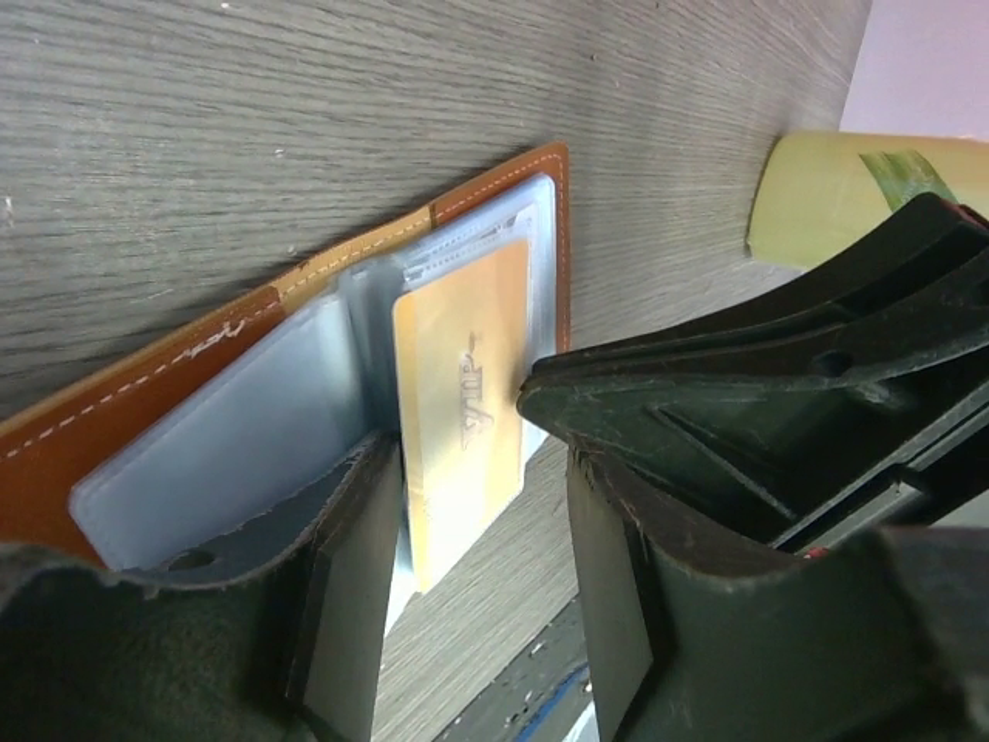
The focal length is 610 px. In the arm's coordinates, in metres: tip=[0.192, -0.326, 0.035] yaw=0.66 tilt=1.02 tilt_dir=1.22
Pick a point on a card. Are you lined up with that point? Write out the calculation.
Card: pixel (461, 323)
Where the gripper would land if it went straight down: (448, 436)
Offset right in the image ≈ 0.005 m
Offset up in the image ≈ 0.029 m
Image right, in the arm's axes = (cos(yaw), sin(yaw)) = (cos(0.66), sin(0.66)) = (0.790, 0.613)
Image up, in the arm's axes = (-sin(yaw), cos(yaw)) = (-0.613, 0.790)
Move = offset right · image right + offset up · image up = 0.005 · (0.790, 0.613) + 0.029 · (-0.613, 0.790) = (-0.014, 0.026) m
New position = tip + move = (0.192, -0.326) + (-0.014, 0.026) = (0.178, -0.300) m
Length of the move = √((-0.014)² + 0.026²) = 0.030 m
Lined up (within 0.02 m)? 0.030 ≥ 0.02, so no
